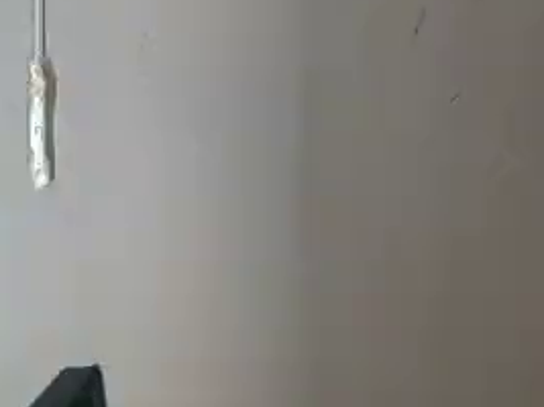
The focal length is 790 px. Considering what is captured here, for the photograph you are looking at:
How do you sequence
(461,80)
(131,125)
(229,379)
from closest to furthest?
(461,80)
(131,125)
(229,379)

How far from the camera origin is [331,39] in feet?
1.805

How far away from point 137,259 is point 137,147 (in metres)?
0.084

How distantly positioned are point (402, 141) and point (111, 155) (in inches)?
8.29

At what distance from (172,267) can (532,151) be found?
27.7 cm

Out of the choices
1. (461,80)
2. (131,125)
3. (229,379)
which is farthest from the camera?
(229,379)

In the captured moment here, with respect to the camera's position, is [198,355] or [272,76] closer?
[272,76]

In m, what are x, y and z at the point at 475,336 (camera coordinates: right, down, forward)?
(0.152, 0.099, 0.589)

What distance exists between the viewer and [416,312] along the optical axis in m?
0.590

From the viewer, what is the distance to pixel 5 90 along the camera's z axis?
0.590m

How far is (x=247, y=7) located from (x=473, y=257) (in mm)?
244

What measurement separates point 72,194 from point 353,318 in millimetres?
225

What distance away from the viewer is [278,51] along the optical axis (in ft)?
1.829

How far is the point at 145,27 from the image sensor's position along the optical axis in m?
0.566

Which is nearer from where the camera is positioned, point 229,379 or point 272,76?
point 272,76

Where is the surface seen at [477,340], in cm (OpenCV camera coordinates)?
(15.4, 10.2, 59.0)

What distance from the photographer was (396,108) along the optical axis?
1.825 ft

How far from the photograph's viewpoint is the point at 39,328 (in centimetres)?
63.1

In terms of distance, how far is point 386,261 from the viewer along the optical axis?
1.917 ft

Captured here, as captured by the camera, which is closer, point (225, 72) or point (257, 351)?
point (225, 72)

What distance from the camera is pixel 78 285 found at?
619 mm

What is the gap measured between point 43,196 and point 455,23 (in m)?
0.323

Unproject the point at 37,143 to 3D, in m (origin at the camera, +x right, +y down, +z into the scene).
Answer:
(-0.166, -0.045, 0.595)
